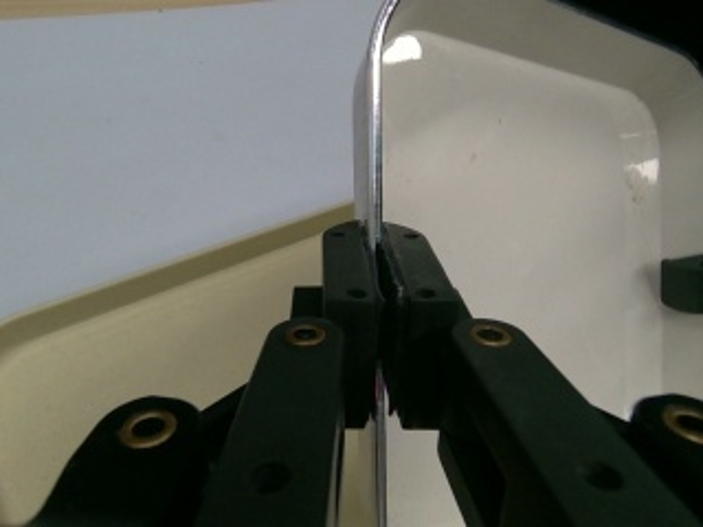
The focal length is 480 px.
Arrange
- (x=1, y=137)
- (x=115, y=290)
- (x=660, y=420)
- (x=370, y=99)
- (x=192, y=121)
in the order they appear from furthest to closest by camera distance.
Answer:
1. (x=192, y=121)
2. (x=1, y=137)
3. (x=115, y=290)
4. (x=370, y=99)
5. (x=660, y=420)

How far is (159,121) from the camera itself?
28.0cm

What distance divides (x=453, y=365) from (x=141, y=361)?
0.515ft

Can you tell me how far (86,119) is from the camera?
0.865 ft

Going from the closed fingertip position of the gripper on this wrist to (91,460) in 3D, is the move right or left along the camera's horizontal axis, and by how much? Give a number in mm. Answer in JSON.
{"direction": "left", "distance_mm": 36}

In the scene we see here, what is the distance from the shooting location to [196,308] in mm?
213

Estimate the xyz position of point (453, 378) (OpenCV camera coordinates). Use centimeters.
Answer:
(1.6, 1.8, 7.5)

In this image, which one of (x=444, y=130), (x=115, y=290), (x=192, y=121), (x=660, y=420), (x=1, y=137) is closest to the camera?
(x=660, y=420)

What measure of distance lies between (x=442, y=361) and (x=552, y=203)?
0.118m

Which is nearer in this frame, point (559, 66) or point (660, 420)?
point (660, 420)

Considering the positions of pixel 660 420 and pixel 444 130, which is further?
pixel 444 130

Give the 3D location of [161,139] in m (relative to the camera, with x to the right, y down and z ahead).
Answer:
(-0.110, -0.072, 0.272)

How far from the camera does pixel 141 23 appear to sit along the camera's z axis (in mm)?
332

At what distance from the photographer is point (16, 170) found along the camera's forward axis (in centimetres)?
23.1

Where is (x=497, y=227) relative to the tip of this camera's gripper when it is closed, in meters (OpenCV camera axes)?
(0.044, -0.020, 0.052)

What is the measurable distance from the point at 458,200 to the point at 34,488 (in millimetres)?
172

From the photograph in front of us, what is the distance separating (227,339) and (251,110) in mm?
169

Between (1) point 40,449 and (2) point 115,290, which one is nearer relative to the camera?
(1) point 40,449

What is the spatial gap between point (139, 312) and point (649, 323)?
8.14 inches

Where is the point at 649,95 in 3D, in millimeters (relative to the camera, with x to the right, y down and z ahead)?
(118, -67, 191)

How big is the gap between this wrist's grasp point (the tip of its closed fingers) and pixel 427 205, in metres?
0.048

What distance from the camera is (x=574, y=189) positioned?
17.9cm

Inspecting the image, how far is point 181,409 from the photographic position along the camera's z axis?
0.206 ft

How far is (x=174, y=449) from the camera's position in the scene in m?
0.056

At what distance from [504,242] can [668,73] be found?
94 millimetres

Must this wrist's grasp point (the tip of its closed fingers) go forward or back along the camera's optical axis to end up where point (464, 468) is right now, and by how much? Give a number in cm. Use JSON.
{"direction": "back", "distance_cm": 4.1}

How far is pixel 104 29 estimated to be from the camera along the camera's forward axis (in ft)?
1.033
